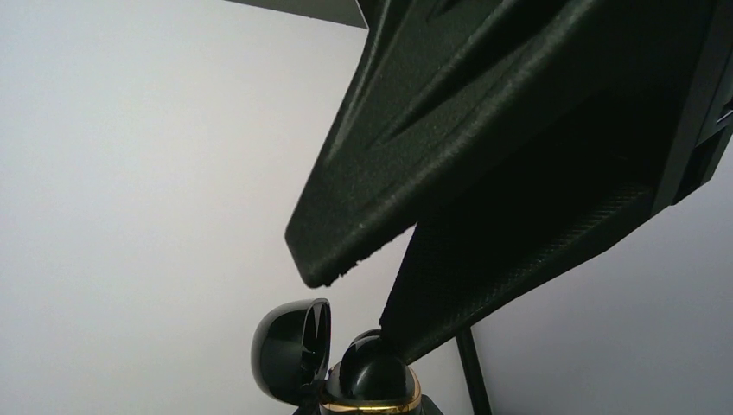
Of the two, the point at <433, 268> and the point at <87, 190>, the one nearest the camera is the point at <433, 268>.
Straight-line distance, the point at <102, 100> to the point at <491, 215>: sixty-two centimetres.
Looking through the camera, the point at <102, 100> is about fifty-three centimetres away.
